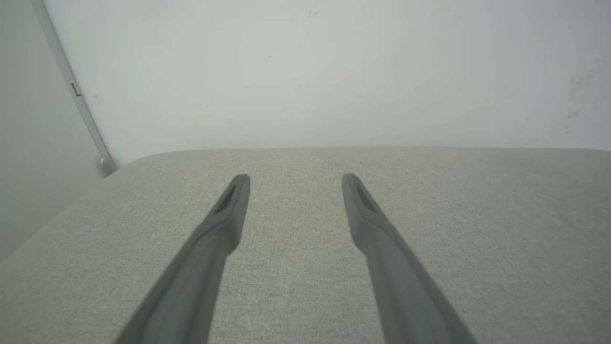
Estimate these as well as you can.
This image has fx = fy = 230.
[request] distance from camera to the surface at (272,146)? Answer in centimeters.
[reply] 70.8 centimeters
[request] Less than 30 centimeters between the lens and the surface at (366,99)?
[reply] no
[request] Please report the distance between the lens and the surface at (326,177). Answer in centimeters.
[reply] 36.7 centimeters
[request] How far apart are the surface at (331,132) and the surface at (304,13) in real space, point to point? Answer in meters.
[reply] 0.303 meters
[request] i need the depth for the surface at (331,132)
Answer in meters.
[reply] 0.680 meters
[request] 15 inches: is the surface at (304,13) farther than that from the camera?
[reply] yes
